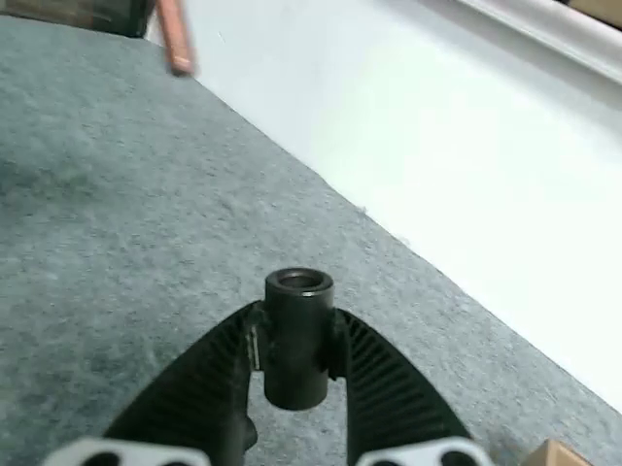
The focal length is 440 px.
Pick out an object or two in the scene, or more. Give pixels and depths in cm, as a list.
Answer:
- matte black cylindrical sleeve (296, 331): 11.6 cm

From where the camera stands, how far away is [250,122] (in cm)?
57.9

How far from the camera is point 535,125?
407 mm

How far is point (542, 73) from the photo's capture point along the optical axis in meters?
0.394

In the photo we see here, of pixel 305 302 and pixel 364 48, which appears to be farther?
pixel 364 48

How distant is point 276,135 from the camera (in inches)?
22.38

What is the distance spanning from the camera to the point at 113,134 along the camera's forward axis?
41.0cm

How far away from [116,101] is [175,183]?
0.147 m

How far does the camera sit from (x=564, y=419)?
36.4cm

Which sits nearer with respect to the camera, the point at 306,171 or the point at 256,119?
the point at 306,171

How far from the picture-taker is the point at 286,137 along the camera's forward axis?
0.562m

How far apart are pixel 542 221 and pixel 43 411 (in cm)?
41.3

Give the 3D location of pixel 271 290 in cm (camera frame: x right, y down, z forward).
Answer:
(-1.4, 1.5, 11.8)

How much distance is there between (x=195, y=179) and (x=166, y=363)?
8.30 inches

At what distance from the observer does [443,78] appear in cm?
44.2

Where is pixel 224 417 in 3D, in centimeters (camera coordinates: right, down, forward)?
(-1.9, 3.5, 8.4)

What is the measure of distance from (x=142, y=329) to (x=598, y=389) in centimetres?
41.5
